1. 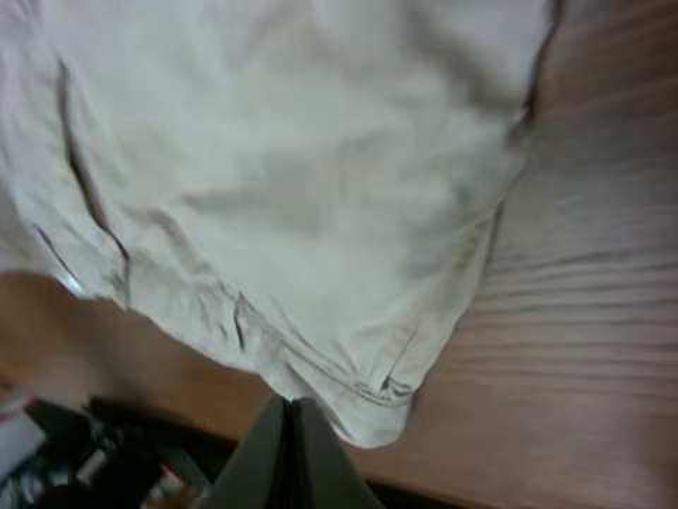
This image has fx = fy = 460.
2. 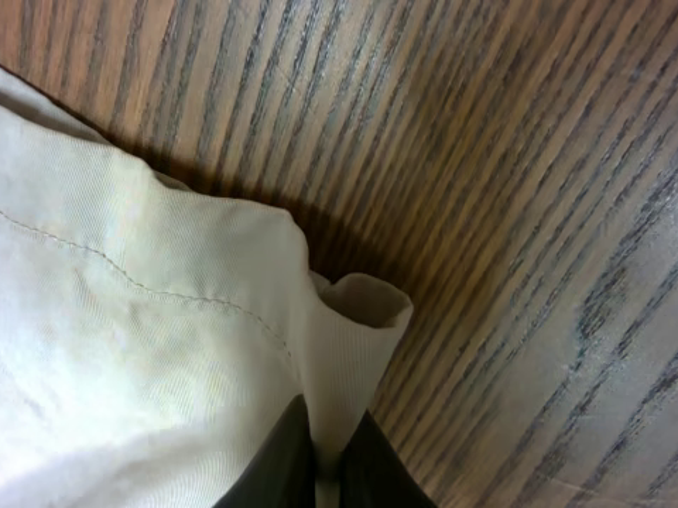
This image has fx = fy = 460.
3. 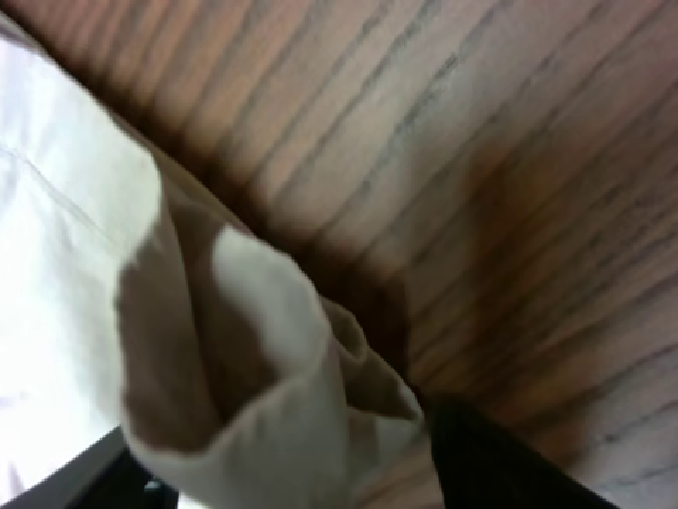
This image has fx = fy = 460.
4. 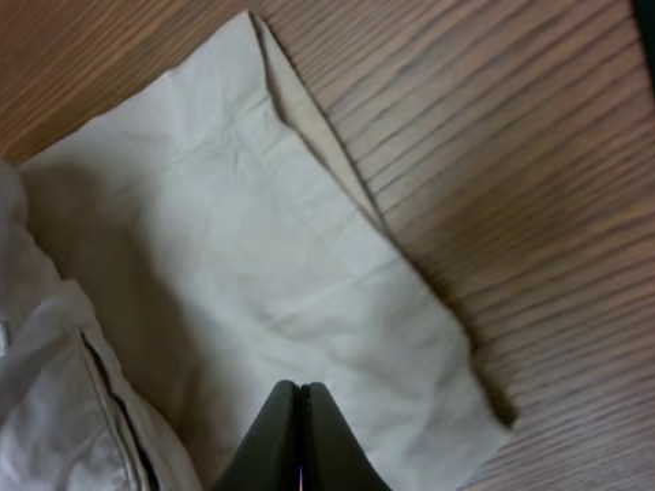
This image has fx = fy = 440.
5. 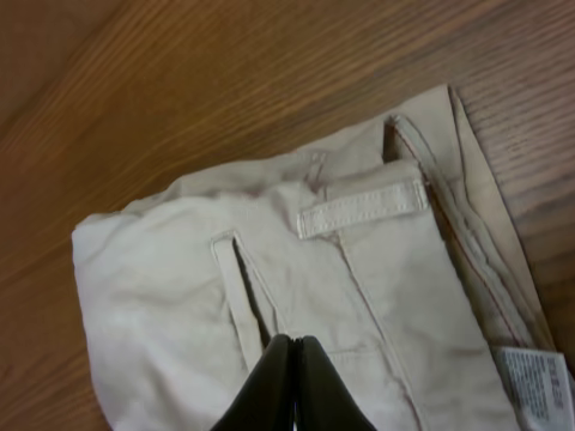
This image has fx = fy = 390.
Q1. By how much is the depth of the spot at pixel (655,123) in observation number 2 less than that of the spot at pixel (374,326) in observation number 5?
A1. 4.9 inches

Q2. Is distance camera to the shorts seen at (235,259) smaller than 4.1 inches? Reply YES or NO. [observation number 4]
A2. NO

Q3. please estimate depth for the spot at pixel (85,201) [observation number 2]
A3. 3.9 inches

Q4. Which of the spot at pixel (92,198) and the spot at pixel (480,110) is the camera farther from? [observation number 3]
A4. the spot at pixel (92,198)

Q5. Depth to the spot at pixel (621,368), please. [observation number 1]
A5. 7.8 inches

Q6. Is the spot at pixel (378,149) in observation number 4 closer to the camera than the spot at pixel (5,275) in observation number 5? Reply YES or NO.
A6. YES

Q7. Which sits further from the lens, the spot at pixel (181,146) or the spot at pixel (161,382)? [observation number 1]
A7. the spot at pixel (161,382)

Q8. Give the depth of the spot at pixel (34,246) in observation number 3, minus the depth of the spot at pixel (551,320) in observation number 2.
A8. 1.3 inches

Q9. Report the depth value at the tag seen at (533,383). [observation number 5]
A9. 6.8 inches

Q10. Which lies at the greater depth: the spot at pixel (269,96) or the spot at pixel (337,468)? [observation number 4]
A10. the spot at pixel (269,96)

